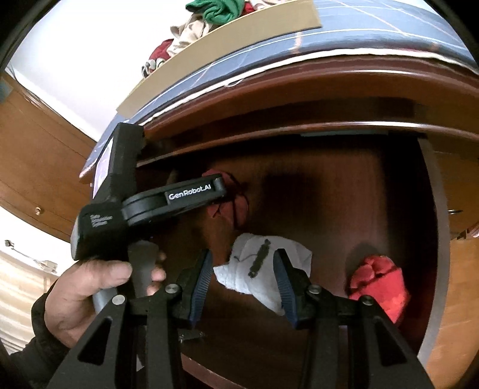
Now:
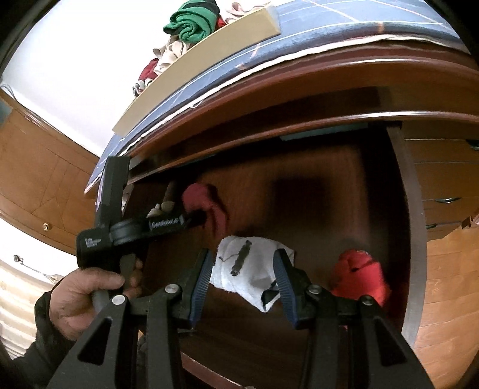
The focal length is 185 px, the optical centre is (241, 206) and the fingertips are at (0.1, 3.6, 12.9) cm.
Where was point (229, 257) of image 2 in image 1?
[247, 257]
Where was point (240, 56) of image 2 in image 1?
[280, 41]
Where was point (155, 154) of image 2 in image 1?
[165, 138]
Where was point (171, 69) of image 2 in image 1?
[191, 48]
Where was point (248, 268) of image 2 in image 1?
[267, 270]
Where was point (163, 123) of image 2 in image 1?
[184, 102]
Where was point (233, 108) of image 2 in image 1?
[278, 94]
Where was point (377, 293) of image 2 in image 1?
[399, 299]
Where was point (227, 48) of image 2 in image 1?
[263, 31]
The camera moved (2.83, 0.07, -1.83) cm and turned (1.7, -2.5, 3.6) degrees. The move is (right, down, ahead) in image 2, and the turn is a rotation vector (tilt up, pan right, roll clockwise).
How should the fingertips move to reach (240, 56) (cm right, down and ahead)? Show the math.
Match in image 1: (280, 41)
Lens distortion: too large to triangulate
Depth by eye: about 12.7 cm
Right of the camera: about -0.1 cm
Down from the camera: about -13.7 cm
From the fingertips = (right, down, depth) - fingertips = (-0.1, -13.7, 12.7) - (0.1, 3.6, 12.9) = (-0.2, -17.3, -0.2) cm
Between the fingers? no
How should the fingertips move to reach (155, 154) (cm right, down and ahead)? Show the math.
Match in image 1: (165, 138)
Lens distortion: too large to triangulate
Depth by eye: about 19.8 cm
Right of the camera: about -10.3 cm
Down from the camera: about -6.2 cm
From the fingertips = (right, down, depth) - fingertips = (-10.3, -6.2, 19.8) - (0.1, 3.6, 12.9) = (-10.4, -9.8, 6.9) cm
Between the fingers? no
